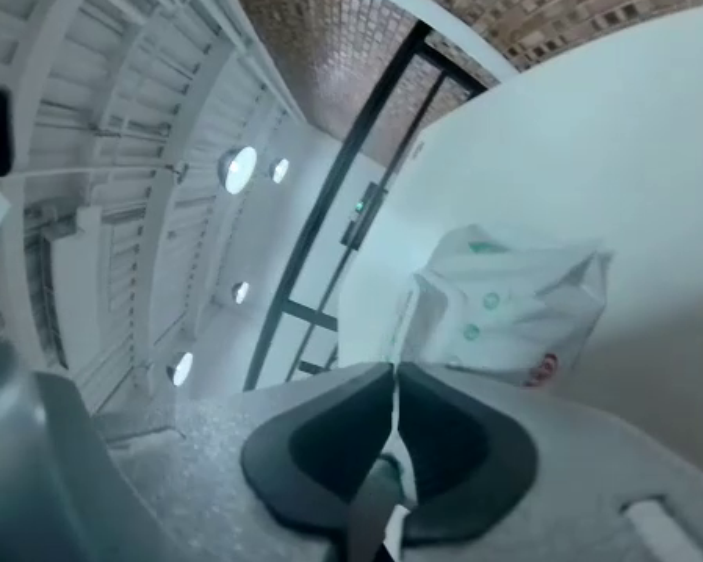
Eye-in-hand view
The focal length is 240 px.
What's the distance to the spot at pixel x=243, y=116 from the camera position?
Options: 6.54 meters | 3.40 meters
3.40 meters

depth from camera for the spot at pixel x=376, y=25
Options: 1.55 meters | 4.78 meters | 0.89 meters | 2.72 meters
0.89 meters

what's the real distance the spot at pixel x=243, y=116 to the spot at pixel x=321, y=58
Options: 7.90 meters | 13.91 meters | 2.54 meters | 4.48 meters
2.54 meters

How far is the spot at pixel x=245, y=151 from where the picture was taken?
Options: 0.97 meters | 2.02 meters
2.02 meters

